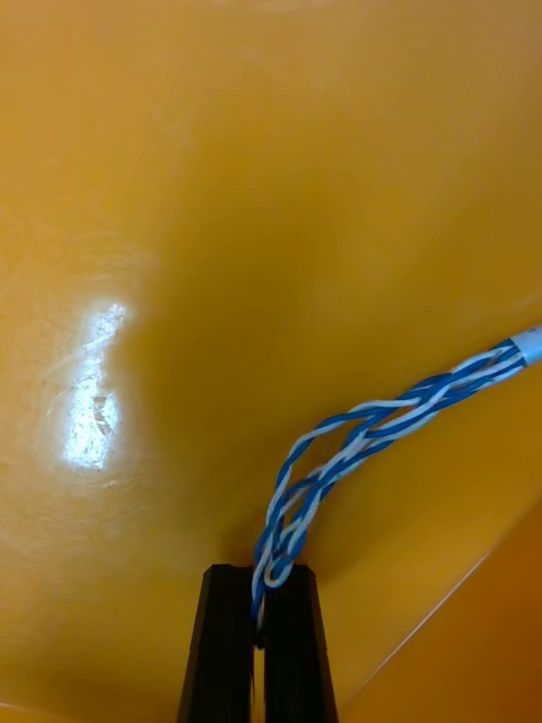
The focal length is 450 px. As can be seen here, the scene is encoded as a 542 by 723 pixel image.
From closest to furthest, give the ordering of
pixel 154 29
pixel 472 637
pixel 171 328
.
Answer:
pixel 154 29
pixel 171 328
pixel 472 637

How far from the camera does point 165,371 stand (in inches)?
3.28

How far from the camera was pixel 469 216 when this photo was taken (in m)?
0.07

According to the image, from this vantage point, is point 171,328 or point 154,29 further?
point 171,328

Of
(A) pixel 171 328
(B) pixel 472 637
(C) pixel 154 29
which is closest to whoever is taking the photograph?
(C) pixel 154 29

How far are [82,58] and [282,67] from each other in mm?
28

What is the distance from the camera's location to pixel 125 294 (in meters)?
0.08

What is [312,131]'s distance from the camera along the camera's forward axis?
64 millimetres

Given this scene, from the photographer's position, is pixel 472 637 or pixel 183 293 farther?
pixel 472 637

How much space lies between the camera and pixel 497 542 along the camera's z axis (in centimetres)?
10.0

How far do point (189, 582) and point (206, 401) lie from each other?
0.178 feet

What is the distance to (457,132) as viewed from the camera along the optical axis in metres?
0.06

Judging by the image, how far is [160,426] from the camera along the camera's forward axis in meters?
0.09

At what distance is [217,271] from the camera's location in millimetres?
74

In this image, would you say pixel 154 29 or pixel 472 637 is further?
pixel 472 637

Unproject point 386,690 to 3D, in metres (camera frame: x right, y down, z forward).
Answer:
(0.034, 0.089, 0.118)

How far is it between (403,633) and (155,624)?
0.07 meters

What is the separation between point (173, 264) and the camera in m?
0.07

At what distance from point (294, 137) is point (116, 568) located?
104 millimetres

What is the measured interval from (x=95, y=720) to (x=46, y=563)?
0.08m

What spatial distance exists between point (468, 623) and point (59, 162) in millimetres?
125

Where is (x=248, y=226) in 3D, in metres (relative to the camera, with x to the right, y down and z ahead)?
(-0.002, -0.021, 0.071)

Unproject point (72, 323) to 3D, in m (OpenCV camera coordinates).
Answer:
(-0.034, -0.007, 0.080)
